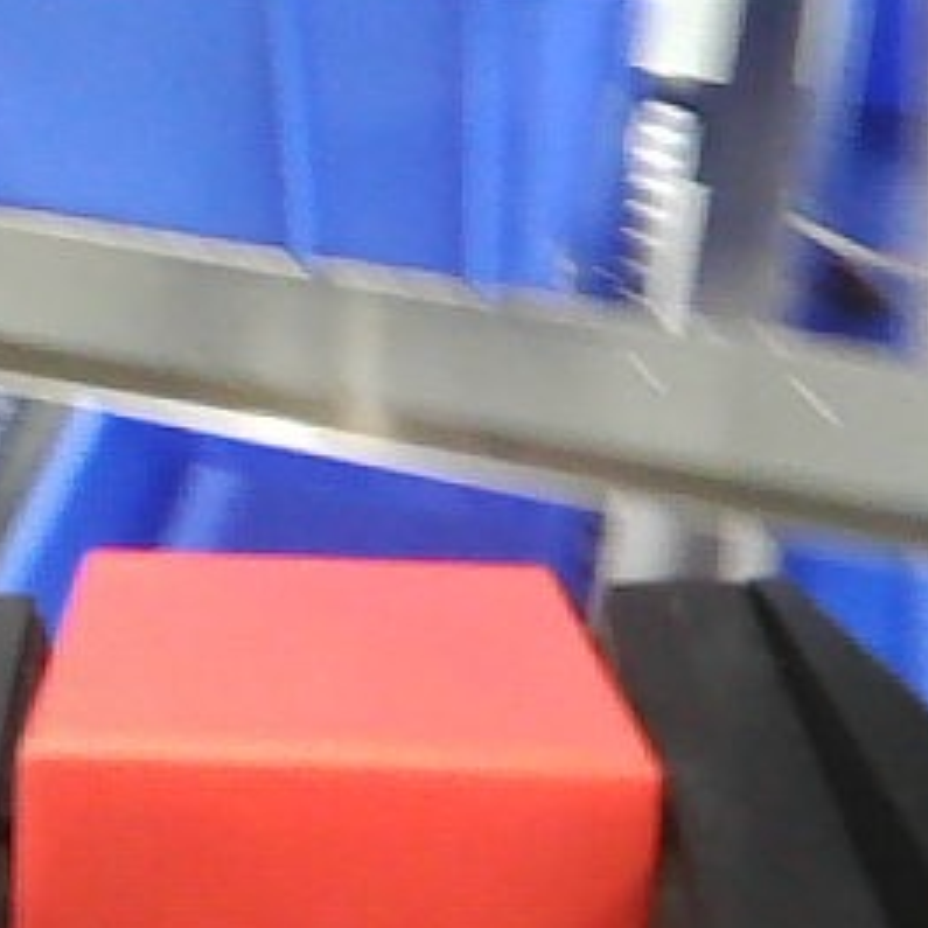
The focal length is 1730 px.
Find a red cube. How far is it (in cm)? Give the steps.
Position in the image: (337, 807)
Edge pixels: (19, 842), (656, 842)
Apparent span = 656 − 19 = 637 px
Real span ≈ 3.5 cm
Distance from the camera = focal length × real span ÷ apparent span = 1730 × 3.5 ÷ 637 = 9.5 cm
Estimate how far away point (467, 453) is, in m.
0.668
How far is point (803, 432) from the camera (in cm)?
61.7
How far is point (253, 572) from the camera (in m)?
0.116
